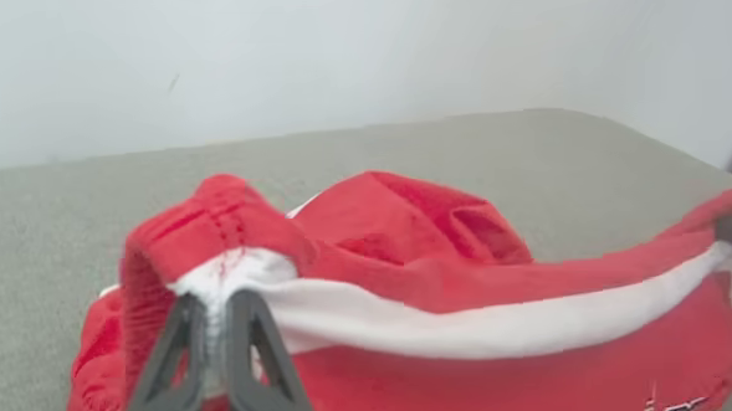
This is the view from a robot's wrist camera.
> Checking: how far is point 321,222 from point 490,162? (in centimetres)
roughly 29.0 cm
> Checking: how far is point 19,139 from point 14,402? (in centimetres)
roughly 38.7 cm
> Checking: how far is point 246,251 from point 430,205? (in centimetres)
roughly 23.9 cm
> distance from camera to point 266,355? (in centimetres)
It's about 9.2 cm away.
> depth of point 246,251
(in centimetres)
Roughly 10.5 cm from the viewpoint.
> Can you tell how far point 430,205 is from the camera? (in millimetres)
Around 338 mm.
